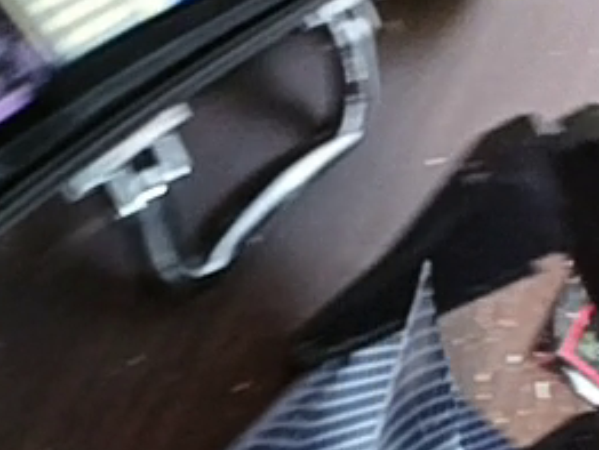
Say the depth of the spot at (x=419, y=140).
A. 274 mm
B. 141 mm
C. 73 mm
A
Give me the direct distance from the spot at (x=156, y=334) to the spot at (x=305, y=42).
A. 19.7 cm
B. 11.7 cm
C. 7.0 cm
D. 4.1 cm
B
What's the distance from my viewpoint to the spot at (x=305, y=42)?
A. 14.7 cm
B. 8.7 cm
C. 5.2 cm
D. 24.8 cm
D
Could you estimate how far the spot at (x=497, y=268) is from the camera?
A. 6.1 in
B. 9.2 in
A
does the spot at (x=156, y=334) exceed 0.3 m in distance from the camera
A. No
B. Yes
A
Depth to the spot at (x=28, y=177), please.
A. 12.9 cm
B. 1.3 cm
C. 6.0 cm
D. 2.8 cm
A
